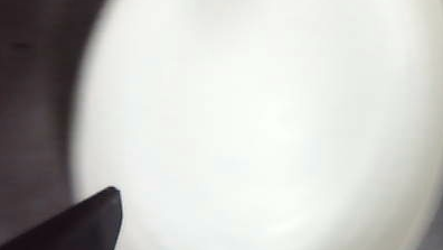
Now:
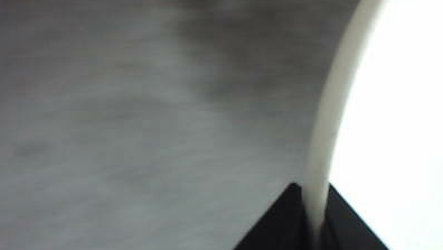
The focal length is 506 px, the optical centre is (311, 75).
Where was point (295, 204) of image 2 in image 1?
on the gripper
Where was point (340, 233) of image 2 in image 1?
on the gripper
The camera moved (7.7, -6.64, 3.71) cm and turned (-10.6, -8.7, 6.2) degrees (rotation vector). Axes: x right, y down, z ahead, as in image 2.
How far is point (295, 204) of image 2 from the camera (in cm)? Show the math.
Match in image 1: it moves with the camera, so can't triangulate
Depth by eye ≈ 10.8 cm
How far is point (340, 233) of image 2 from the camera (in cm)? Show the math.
Match in image 1: it moves with the camera, so can't triangulate
Depth by eye ≈ 9.5 cm
